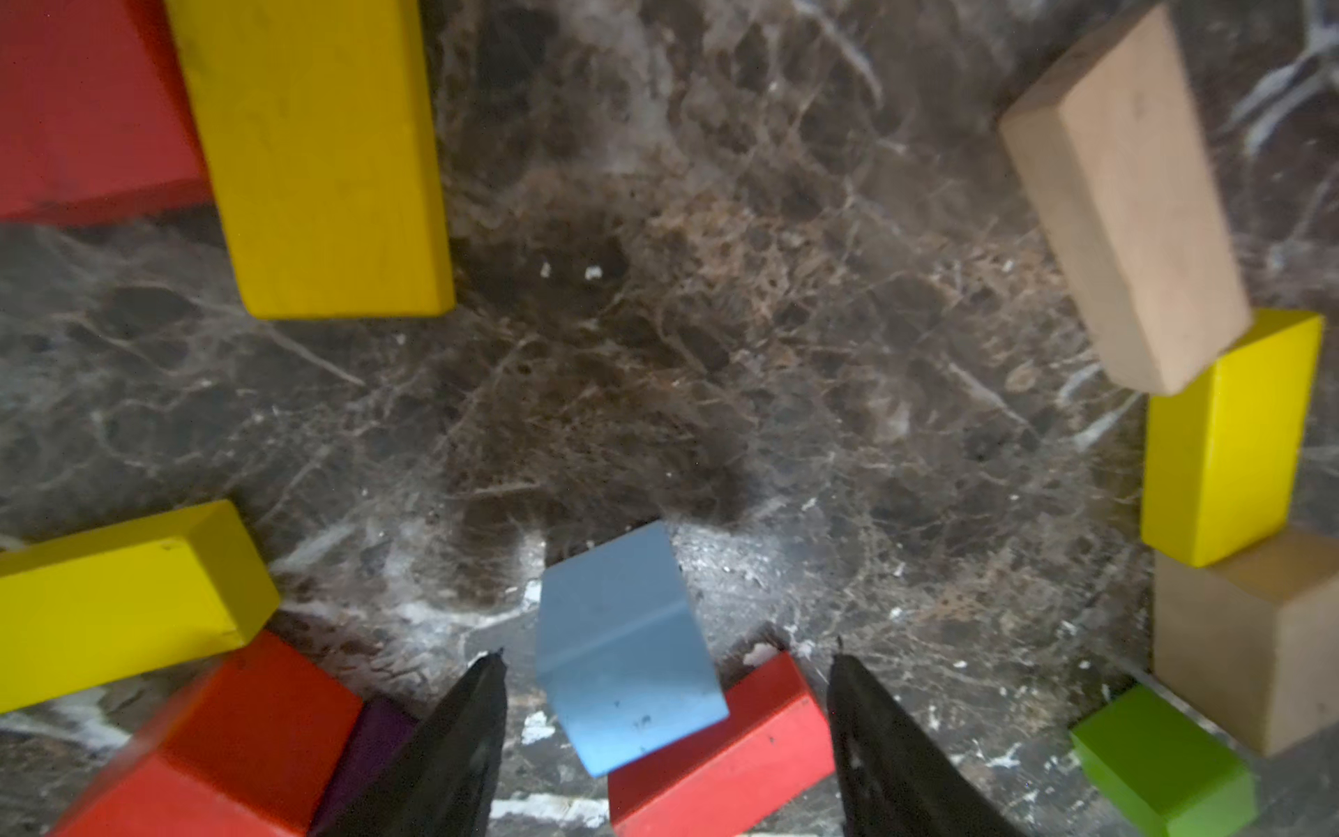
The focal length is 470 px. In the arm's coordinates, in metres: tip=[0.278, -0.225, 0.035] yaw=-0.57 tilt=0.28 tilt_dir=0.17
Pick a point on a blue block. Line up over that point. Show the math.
Blue block: at (630, 681)
Going straight down, the gripper lands at: (665, 682)
Error right in the image: about -0.008 m
Error up in the image: about 0.007 m
Image right, in the arm's axes = (cos(yaw), sin(yaw)) = (cos(-0.57), sin(-0.57)) = (0.842, -0.540)
Image up, in the arm's axes = (-sin(yaw), cos(yaw)) = (0.540, 0.842)
Move = error right * image right + error up * image up = -0.008 * (0.842, -0.540) + 0.007 * (0.540, 0.842) = (-0.003, 0.010) m
New position = tip + move = (0.278, -0.225) + (-0.003, 0.010) = (0.275, -0.215) m
Length of the move = sqrt((-0.003)^2 + 0.010^2) = 0.010 m
Already lined up (within 0.02 m)? 0.010 < 0.02, so yes
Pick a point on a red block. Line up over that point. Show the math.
Red block: at (704, 789)
Going straight down, the gripper lands at: (665, 682)
Error right in the image: about 0.012 m
Error up in the image: about -0.045 m
Image right, in the arm's axes = (cos(yaw), sin(yaw)) = (cos(-0.57), sin(-0.57)) = (0.842, -0.540)
Image up, in the arm's axes = (-sin(yaw), cos(yaw)) = (0.540, 0.842)
Move = error right * image right + error up * image up = 0.012 * (0.842, -0.540) + (-0.045) * (0.540, 0.842) = (-0.014, -0.044) m
New position = tip + move = (0.278, -0.225) + (-0.014, -0.044) = (0.264, -0.269) m
Length of the move = sqrt((-0.014)^2 + (-0.044)^2) = 0.046 m
Already lined up (within 0.02 m)? 0.046 >= 0.02, so no
